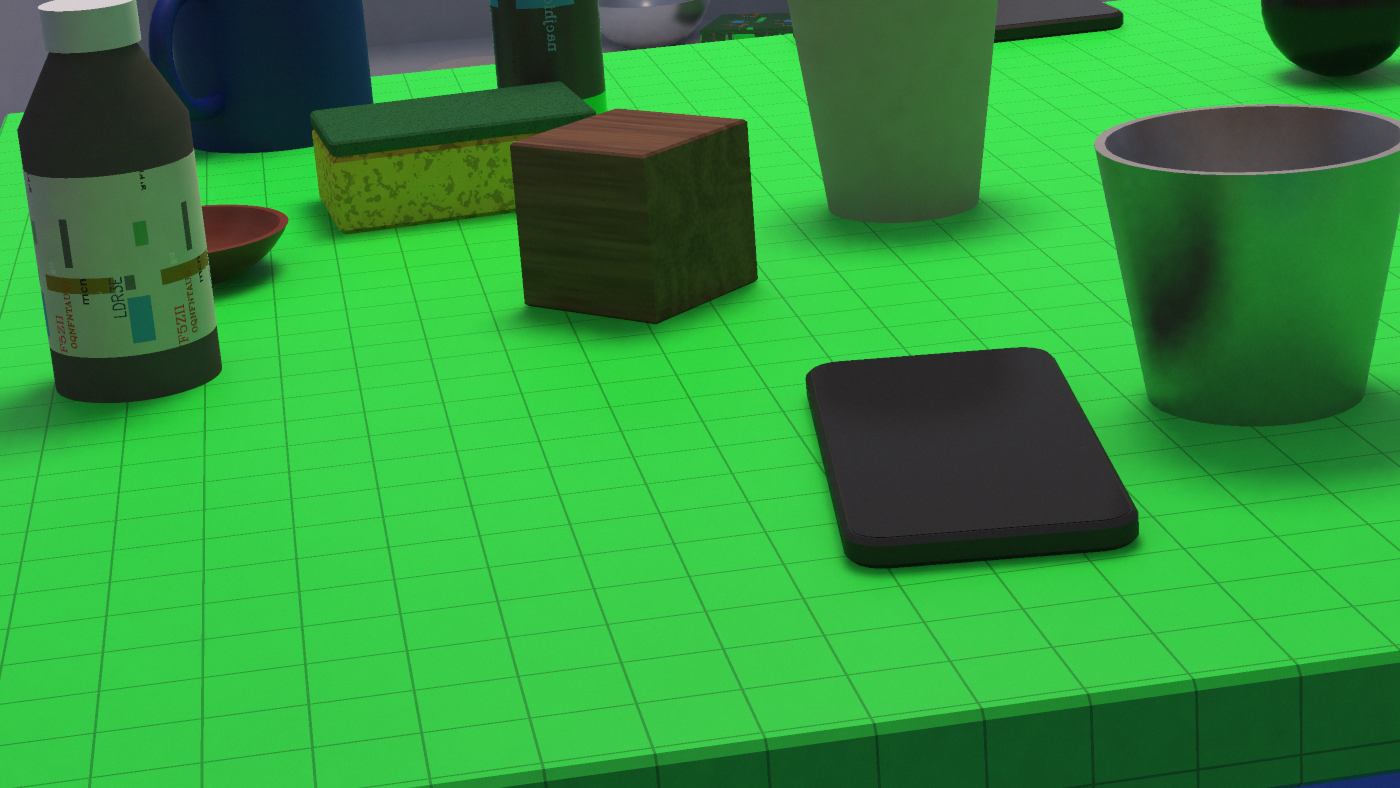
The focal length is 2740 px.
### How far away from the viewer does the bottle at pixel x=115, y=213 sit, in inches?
Around 33.2 inches

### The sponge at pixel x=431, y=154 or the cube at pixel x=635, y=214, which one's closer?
The cube

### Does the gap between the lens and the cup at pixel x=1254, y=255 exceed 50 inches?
No

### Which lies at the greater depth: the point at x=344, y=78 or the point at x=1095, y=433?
The point at x=344, y=78

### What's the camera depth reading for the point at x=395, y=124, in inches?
Around 41.9 inches

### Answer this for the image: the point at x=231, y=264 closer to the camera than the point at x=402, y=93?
Yes

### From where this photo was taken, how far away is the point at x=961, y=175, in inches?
Around 39.7 inches

